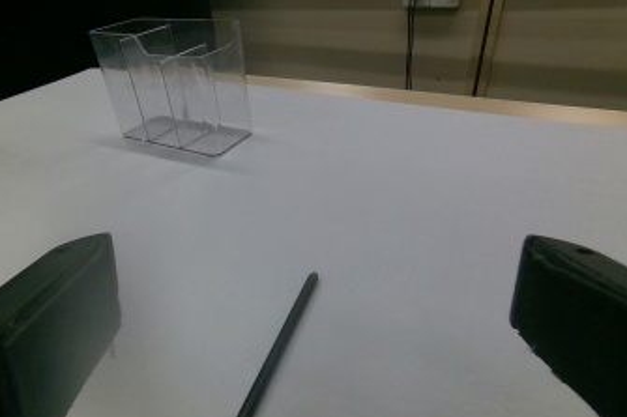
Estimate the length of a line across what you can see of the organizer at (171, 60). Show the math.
True size: about 13.1 cm
Edge pixels: (107, 86), (246, 86)
Size in the image = 246 - 107 = 139 px
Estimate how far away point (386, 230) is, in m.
0.251
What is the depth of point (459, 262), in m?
0.221
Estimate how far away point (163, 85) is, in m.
0.335
